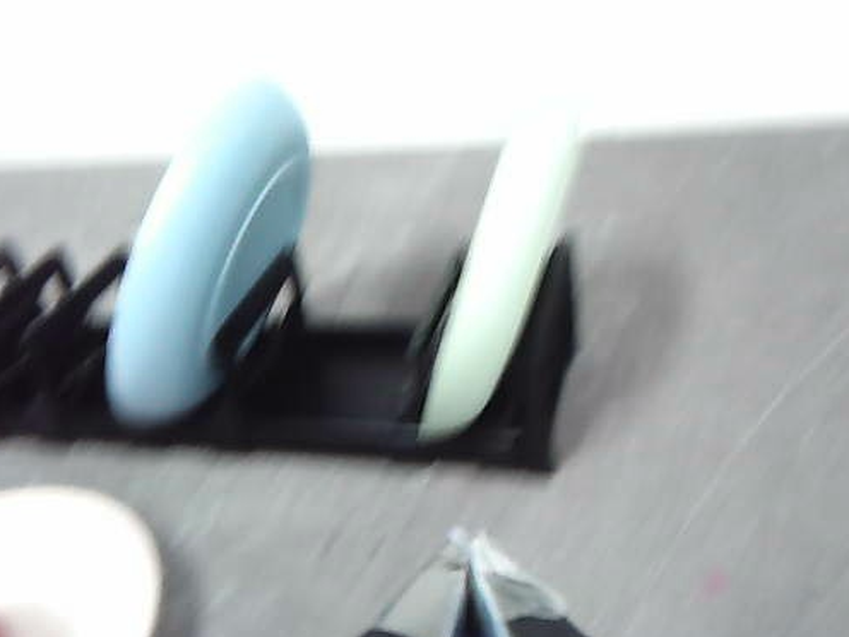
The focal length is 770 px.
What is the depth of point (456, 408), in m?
0.354
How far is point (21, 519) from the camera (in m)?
0.398
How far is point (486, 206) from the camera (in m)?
0.303
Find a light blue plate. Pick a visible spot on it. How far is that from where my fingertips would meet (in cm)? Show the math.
Where the fingertips would meet: pixel (470, 557), depth ≈ 13.4 cm
Light blue plate: pixel (226, 209), depth ≈ 35.3 cm
Forward = object depth − fingertip depth = 35.3 − 13.4 = 21.9 cm
Right of the fingertips ≈ -11.1 cm
Down from the fingertips ≈ -11.7 cm
Straight-line distance = √(forward² + right² + down²) = √(21.9² + (-11.1)² + (-11.7)²) = 27.2 cm
